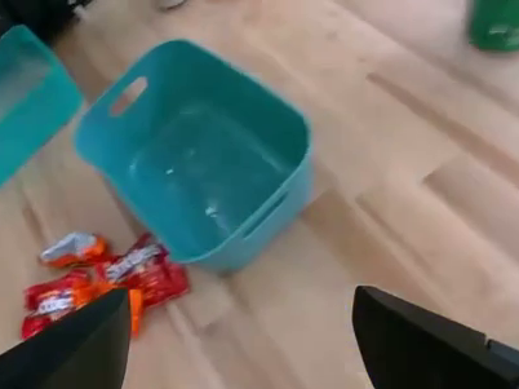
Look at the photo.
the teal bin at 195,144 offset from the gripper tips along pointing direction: 13.3 inches
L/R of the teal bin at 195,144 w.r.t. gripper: Left
